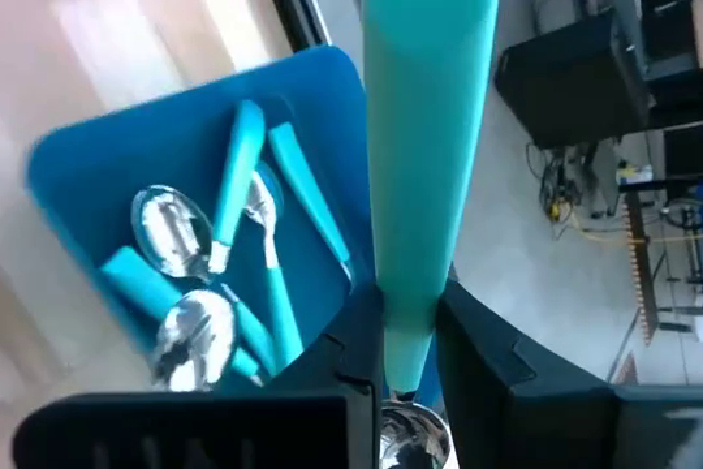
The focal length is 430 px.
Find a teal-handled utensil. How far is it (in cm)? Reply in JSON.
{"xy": [283, 138], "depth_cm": 29.2}
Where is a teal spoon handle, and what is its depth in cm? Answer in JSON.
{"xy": [285, 330], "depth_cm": 27.8}
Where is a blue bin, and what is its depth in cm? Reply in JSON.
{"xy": [155, 143], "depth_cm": 24.4}
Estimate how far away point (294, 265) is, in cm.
30.8
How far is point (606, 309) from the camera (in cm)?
335.6
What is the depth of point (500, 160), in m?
2.27
